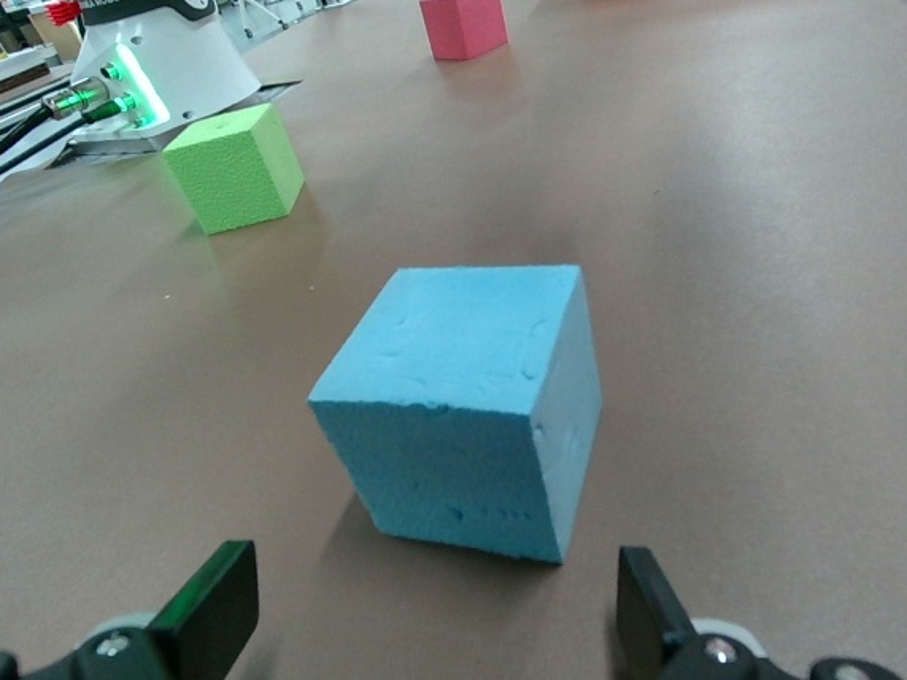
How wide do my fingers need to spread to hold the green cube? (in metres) 0.078 metres or so.
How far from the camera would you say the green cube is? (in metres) That's 0.394 metres.
